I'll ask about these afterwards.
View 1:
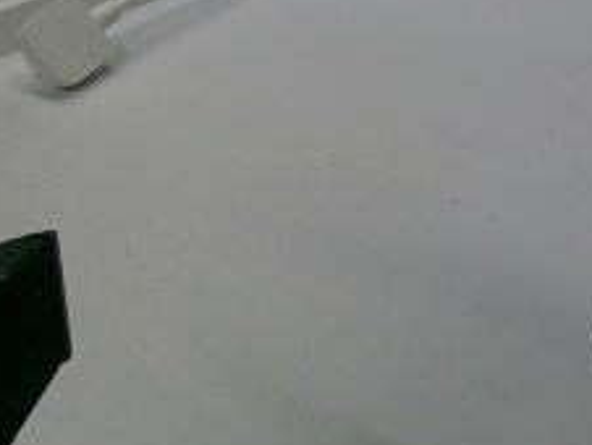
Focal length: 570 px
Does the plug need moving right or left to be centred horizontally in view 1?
right
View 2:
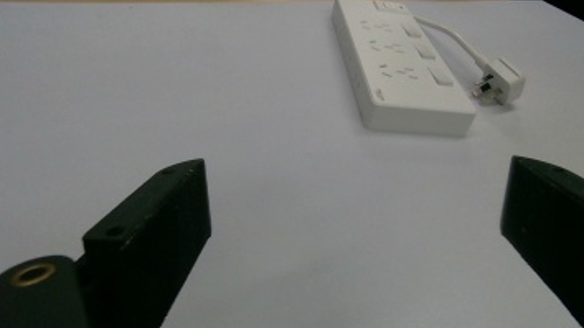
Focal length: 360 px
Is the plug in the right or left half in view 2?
right
